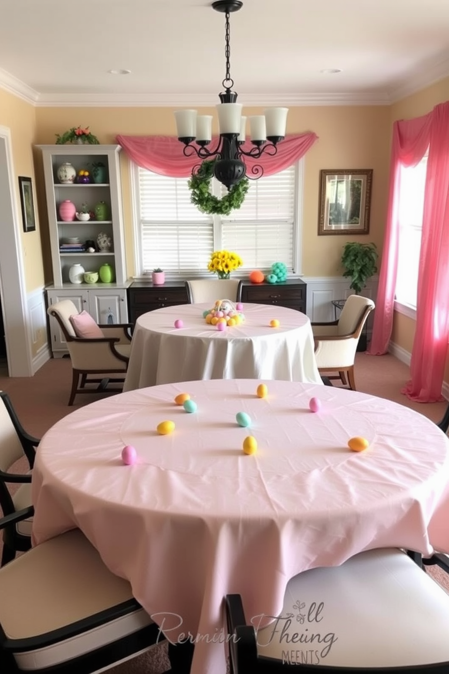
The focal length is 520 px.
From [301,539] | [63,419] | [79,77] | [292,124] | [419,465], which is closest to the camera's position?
[301,539]

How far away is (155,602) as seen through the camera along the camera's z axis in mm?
1413

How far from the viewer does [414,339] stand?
480cm

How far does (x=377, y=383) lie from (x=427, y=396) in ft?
1.79

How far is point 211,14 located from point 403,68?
86.7 inches

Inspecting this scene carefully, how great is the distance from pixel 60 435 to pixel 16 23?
2.69 meters

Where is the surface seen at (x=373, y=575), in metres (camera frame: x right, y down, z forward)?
(0.43, 0.69, 1.50)

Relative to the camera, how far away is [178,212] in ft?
19.3

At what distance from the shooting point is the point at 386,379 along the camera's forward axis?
16.0 feet

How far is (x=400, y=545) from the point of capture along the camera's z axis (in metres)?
1.52

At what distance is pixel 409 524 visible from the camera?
1.49 meters

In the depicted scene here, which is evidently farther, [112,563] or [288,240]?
[288,240]

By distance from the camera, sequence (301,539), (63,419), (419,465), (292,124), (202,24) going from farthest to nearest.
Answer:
(292,124)
(202,24)
(63,419)
(419,465)
(301,539)

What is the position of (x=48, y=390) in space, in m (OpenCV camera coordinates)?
(-1.61, 0.49, 4.73)

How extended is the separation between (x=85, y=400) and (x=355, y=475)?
3372 millimetres

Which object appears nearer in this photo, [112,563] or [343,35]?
[112,563]

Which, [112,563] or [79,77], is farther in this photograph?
[79,77]

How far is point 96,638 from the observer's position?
1.37 metres

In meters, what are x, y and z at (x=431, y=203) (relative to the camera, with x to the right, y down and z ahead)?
(1.74, -1.13, 4.36)

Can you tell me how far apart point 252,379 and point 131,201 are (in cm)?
380

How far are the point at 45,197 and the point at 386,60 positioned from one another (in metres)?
3.62

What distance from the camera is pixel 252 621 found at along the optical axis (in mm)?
1367

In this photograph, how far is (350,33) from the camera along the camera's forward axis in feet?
11.4
